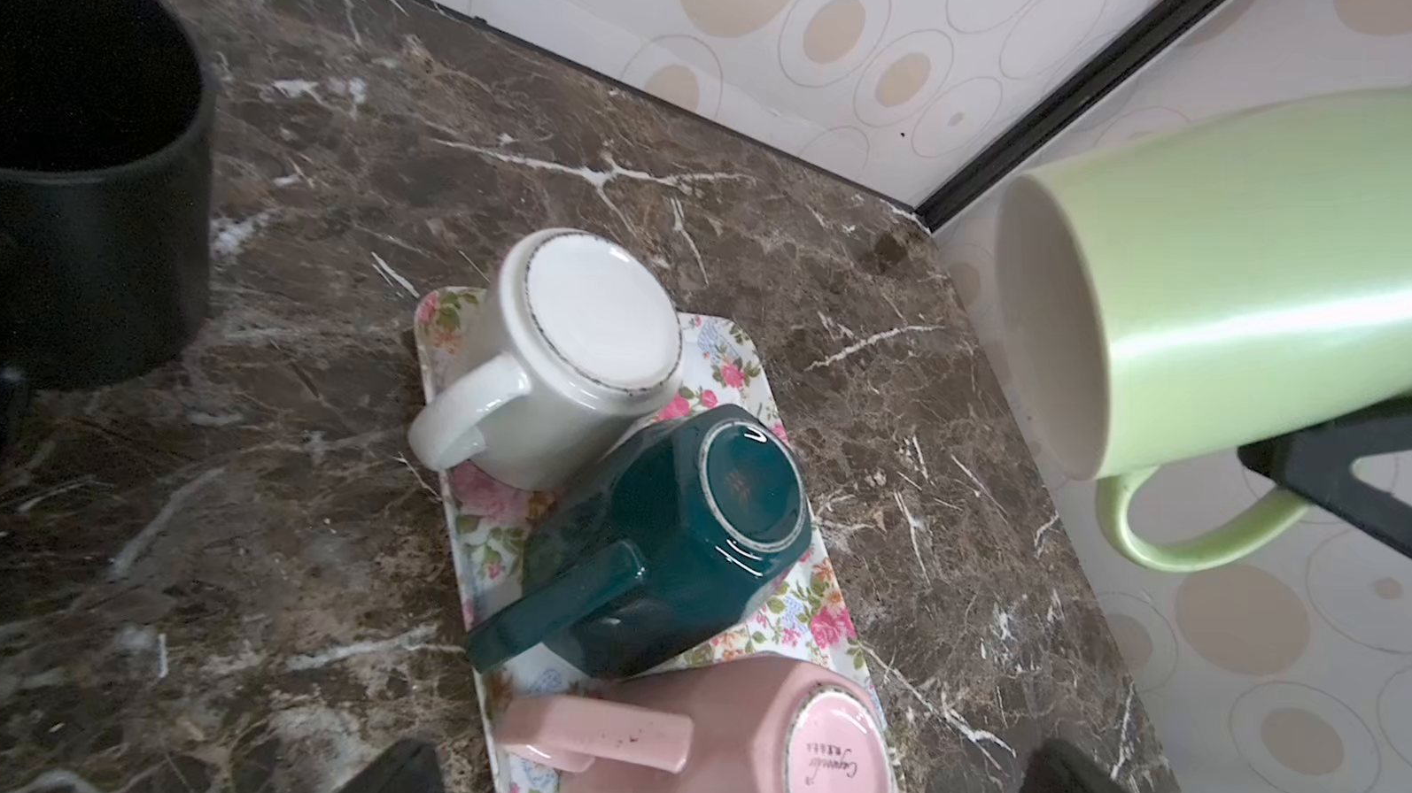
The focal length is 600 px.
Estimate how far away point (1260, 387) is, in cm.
14.3
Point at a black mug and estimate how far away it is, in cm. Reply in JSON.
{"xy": [50, 85], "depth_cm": 17.9}
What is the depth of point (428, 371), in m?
0.263
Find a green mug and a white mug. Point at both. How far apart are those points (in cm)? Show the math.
Green mug: pixel (1254, 273), depth ≈ 13.4 cm
White mug: pixel (570, 354), depth ≈ 21.9 cm
Gap across the image ≈ 17.7 cm
Depth gap = 21.9 - 13.4 = 8.5 cm
Total distance = sqrt(gap across the image^2 + depth gap^2) = sqrt(17.7^2 + 8.5^2) = 19.6 cm
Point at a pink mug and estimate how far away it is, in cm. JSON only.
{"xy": [729, 789], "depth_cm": 17.0}
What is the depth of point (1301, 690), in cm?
56.8
